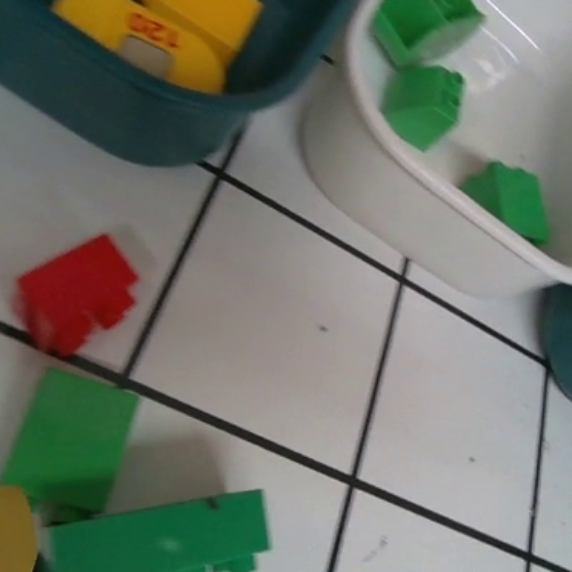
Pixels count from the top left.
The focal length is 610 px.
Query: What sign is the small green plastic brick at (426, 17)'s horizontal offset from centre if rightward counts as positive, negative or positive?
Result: positive
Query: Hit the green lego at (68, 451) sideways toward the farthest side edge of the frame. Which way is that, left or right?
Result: right
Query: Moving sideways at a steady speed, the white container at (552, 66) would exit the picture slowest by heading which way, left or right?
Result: left
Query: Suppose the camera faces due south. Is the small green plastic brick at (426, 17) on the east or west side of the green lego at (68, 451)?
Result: west
